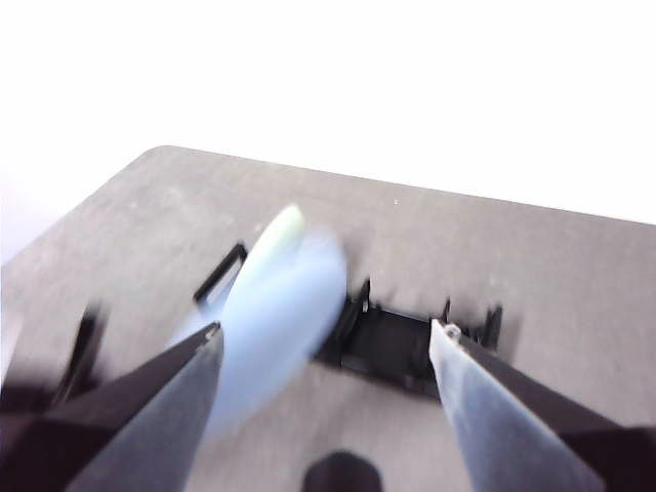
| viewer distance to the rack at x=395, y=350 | 61 cm |
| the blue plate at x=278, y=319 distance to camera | 45 cm |
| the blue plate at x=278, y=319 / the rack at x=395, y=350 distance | 22 cm |
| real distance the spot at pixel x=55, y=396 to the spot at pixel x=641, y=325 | 67 cm |
